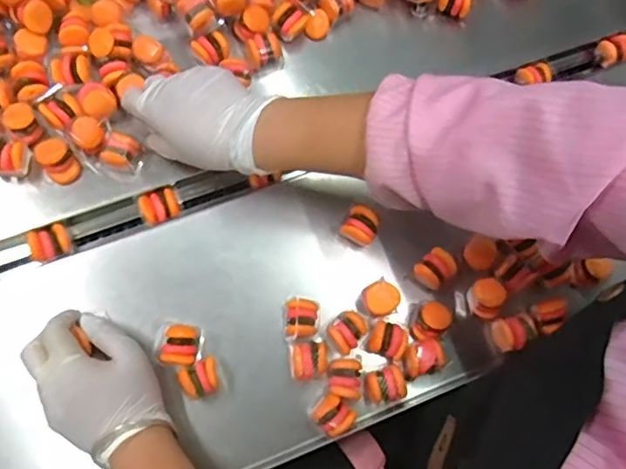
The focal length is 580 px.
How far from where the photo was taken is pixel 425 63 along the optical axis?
2.054 ft

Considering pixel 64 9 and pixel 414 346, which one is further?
pixel 64 9

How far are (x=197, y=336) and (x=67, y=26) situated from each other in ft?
1.051

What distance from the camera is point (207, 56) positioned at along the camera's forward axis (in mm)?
556

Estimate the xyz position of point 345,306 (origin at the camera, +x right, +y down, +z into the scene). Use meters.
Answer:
(0.030, 0.067, 0.539)

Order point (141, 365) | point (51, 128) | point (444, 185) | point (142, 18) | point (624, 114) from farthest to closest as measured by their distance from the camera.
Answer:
point (142, 18) → point (51, 128) → point (141, 365) → point (444, 185) → point (624, 114)

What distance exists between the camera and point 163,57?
551 millimetres

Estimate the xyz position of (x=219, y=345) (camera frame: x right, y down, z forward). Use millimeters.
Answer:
(-84, 100, 521)

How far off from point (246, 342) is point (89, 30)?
33.5cm

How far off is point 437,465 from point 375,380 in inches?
3.41

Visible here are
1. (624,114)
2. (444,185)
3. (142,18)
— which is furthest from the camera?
(142,18)

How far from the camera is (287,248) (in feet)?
1.765

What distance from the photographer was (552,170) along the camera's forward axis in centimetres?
34.4

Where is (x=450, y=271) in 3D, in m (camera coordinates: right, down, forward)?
(0.123, 0.033, 0.523)

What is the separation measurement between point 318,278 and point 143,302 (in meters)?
0.158

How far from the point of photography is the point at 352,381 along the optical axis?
48.8 centimetres

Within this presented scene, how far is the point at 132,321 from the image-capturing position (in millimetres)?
511

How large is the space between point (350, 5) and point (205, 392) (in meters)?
0.403

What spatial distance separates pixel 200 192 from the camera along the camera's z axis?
0.574 meters

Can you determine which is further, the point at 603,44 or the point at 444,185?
the point at 603,44

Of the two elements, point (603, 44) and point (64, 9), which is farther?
point (603, 44)

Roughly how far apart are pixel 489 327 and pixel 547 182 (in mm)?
230

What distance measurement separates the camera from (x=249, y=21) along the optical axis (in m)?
0.566
